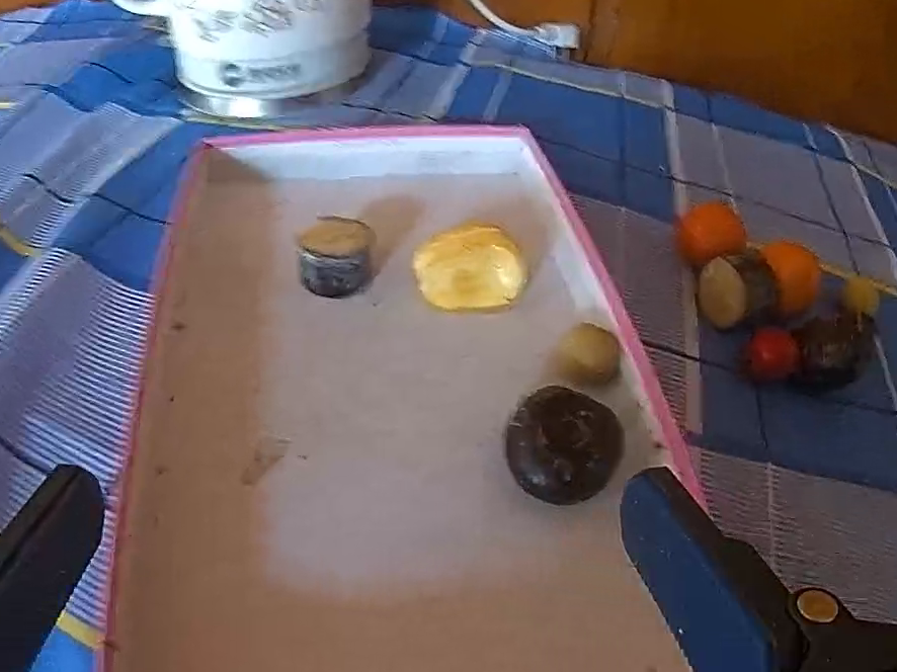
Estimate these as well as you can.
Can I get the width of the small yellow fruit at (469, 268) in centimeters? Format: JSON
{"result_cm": 5.1}
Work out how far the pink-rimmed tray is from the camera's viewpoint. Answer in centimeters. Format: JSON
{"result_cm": 19.1}
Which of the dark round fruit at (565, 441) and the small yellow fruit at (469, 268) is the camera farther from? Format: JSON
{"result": "small yellow fruit"}
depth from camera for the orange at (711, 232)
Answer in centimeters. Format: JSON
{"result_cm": 29.0}
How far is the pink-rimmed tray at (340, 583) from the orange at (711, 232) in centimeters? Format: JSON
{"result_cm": 25.0}
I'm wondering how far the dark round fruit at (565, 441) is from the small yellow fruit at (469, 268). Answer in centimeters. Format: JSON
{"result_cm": 9.7}
